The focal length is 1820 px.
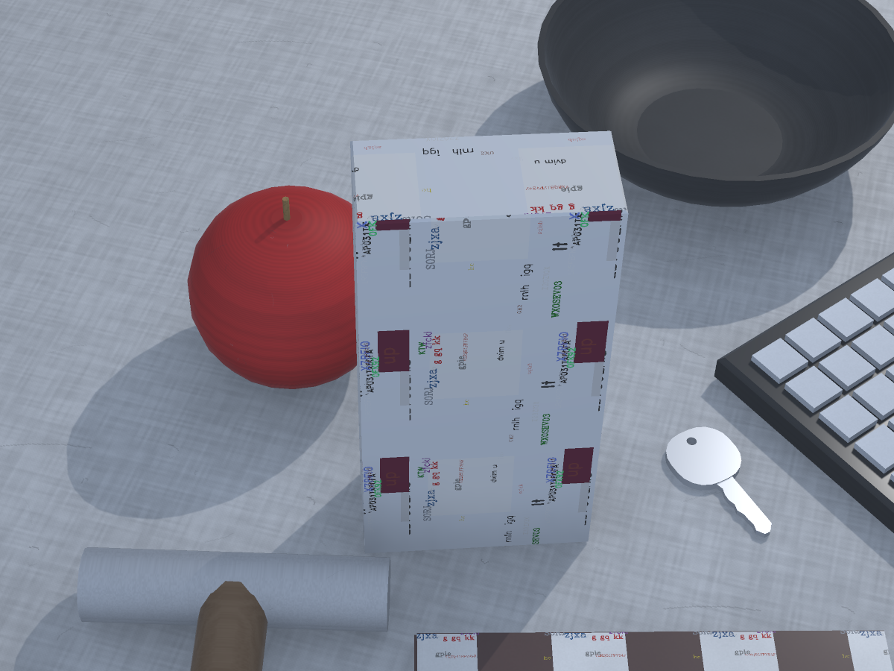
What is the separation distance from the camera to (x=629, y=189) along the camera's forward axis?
82.5 centimetres

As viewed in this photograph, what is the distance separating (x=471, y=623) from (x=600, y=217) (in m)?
0.178

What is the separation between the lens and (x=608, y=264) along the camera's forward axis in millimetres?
580

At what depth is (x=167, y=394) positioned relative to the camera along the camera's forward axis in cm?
73.7

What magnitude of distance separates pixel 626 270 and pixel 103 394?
0.229 meters

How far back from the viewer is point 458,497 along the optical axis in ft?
2.177

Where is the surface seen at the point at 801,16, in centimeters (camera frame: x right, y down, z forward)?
(16.8, -15.1, 86.2)

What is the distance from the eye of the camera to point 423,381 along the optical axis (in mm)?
615

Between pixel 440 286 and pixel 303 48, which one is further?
pixel 303 48

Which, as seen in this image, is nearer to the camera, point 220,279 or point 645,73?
point 220,279

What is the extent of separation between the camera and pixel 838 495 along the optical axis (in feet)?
2.321

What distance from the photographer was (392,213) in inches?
22.10

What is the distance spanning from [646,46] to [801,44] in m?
0.073

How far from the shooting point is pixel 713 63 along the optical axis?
0.874 metres

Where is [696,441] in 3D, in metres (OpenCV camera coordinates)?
(0.099, 0.042, 0.721)

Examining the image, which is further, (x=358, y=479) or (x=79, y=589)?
(x=358, y=479)

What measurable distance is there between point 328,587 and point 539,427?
94 millimetres
